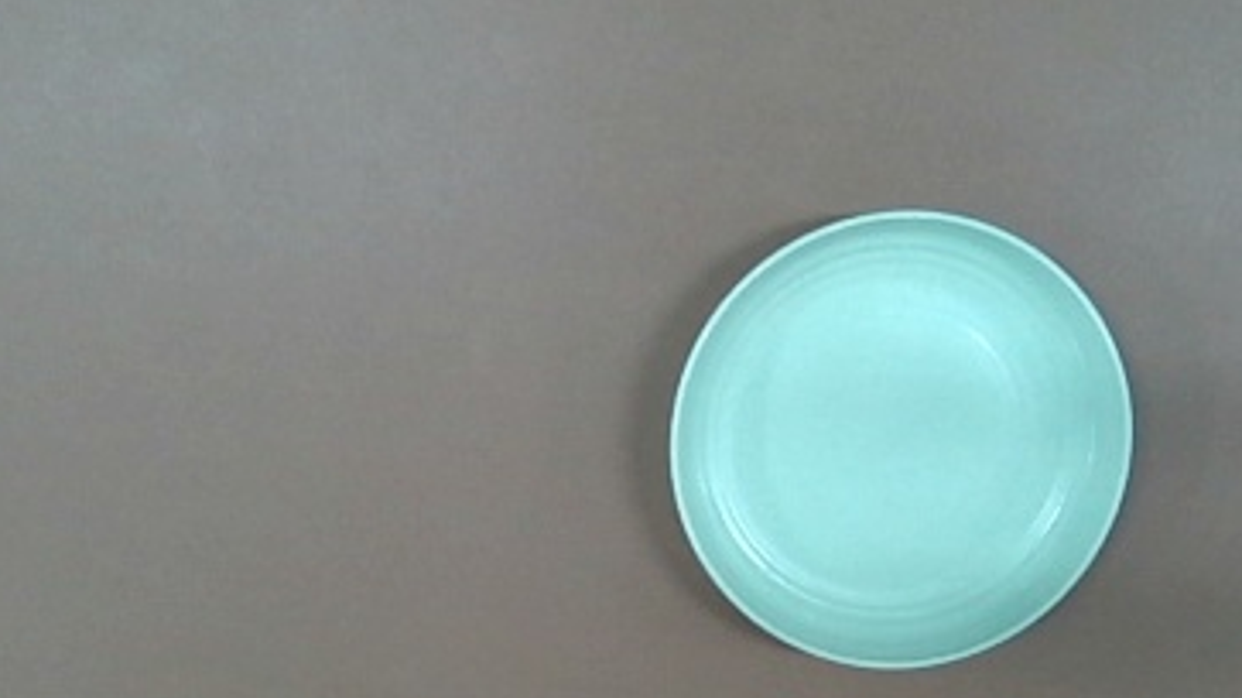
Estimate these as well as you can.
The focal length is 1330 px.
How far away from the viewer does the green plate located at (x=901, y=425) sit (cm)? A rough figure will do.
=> The camera is 59 cm from the green plate located at (x=901, y=425).
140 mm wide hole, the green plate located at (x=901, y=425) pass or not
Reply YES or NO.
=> NO.
